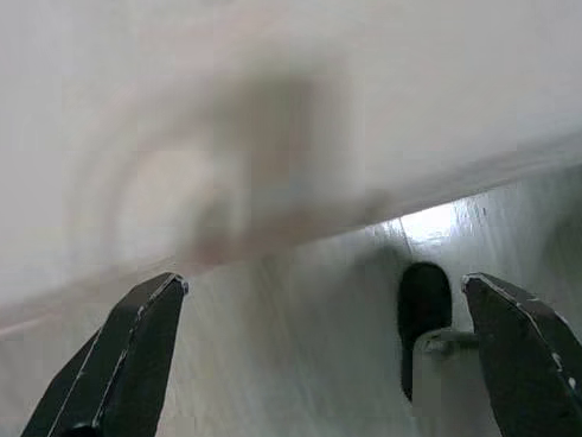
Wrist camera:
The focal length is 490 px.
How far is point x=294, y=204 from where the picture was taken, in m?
about 0.258 metres
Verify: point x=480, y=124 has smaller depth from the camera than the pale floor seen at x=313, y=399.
yes
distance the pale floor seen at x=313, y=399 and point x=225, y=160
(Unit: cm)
about 53.6 centimetres
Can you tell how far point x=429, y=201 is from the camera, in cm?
about 26.9 centimetres
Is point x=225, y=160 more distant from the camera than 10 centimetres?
yes
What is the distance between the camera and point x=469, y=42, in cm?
about 22.2 centimetres
